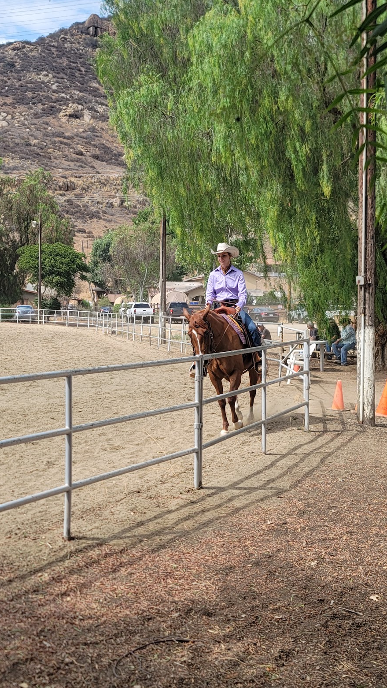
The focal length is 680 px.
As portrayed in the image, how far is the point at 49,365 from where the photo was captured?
64.2ft

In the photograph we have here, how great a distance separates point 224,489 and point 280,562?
1875 millimetres

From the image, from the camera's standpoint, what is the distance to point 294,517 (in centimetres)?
543

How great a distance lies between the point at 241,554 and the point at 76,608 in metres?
1.39

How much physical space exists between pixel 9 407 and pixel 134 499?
20.7 ft

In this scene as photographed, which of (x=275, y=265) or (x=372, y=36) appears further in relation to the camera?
(x=275, y=265)

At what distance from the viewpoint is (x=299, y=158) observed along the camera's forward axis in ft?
50.9

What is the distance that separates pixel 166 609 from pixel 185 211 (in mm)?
16093

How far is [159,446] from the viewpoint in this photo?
327 inches

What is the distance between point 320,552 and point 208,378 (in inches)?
409

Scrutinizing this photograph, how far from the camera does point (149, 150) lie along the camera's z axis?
728 inches

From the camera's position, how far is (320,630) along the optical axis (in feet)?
11.4

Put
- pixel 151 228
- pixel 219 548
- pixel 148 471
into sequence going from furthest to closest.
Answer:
pixel 151 228, pixel 148 471, pixel 219 548

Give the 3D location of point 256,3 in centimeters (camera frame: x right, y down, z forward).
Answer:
(143, -769, 1527)

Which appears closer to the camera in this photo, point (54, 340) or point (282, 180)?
point (282, 180)

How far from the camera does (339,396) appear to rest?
11790 millimetres

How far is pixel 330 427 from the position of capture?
32.5 feet

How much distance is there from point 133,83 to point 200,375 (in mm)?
17345

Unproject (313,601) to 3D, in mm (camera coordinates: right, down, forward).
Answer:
(679, 1452, 3824)

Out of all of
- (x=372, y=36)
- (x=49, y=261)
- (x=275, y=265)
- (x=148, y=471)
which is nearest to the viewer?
(x=372, y=36)

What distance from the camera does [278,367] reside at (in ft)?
66.5

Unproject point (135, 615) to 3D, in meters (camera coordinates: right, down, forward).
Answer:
(-0.29, 1.38, 3.45)

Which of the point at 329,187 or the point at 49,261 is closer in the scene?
the point at 329,187
